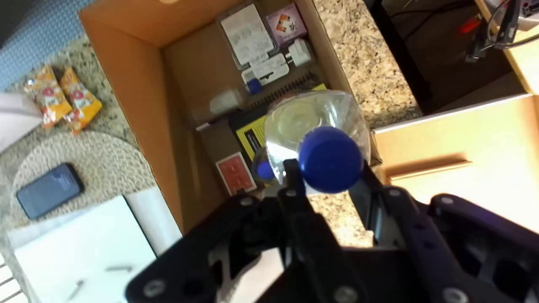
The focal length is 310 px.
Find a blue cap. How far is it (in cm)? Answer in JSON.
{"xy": [330, 158], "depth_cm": 15.0}
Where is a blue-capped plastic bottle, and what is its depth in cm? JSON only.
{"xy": [337, 135], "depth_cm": 15.2}
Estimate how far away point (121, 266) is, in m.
0.64
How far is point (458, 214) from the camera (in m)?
0.11
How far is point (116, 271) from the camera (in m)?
0.65
